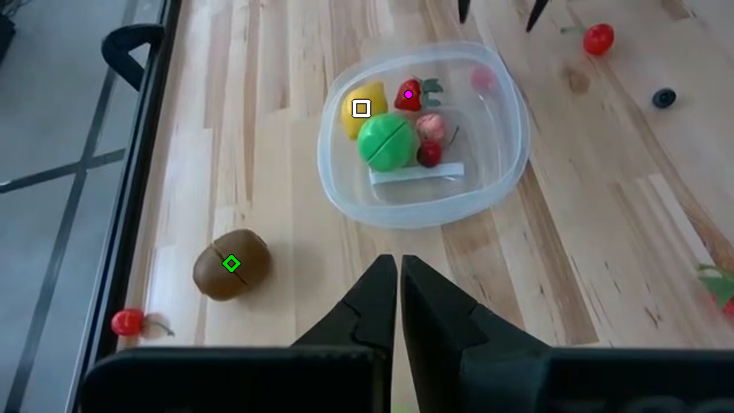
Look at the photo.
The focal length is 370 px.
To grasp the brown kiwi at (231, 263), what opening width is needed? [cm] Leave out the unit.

6.4

